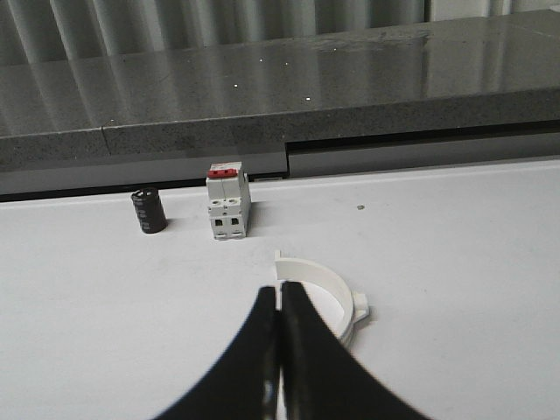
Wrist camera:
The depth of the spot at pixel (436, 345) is 32.0 centimeters.
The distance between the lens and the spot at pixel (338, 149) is 57.7 centimeters.
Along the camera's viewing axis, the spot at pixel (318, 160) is 58.3 centimeters out.
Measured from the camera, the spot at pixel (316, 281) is 38.8 centimeters away.
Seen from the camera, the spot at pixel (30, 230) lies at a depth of 53.7 centimeters.
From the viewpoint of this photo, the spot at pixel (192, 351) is 34.0 centimeters away.
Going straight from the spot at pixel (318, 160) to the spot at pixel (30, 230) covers 37.5 centimeters.
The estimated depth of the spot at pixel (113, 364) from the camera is 33.7 centimeters.
